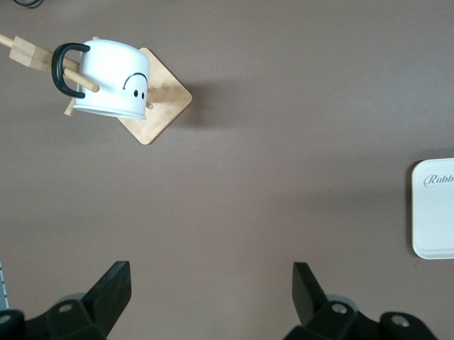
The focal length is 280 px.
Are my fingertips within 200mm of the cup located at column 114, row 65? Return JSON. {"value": false}
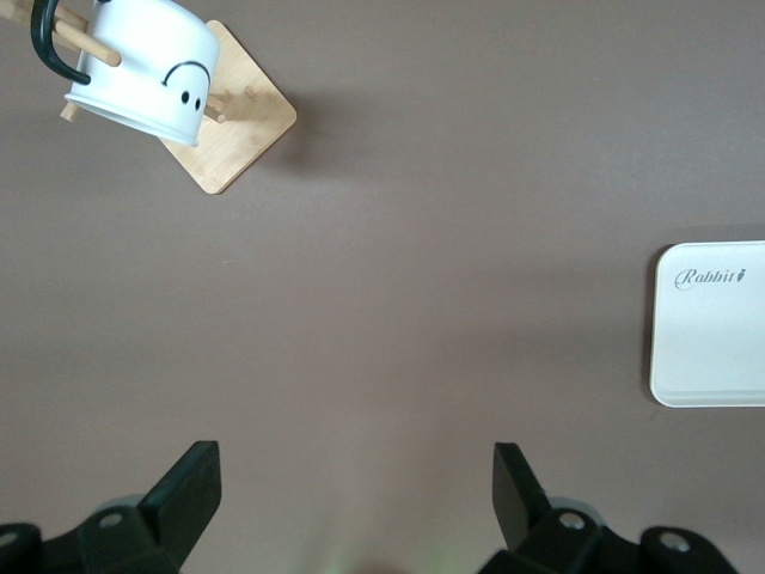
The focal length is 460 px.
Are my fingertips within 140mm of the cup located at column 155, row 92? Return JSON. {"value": false}
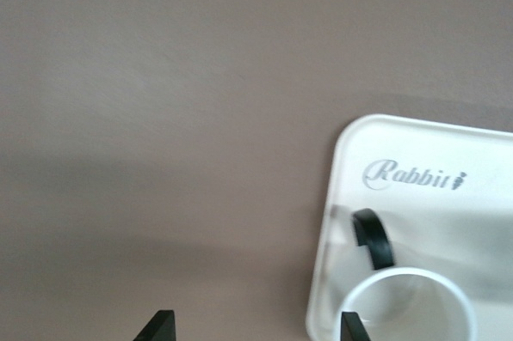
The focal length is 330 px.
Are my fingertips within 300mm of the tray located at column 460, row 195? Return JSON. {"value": true}
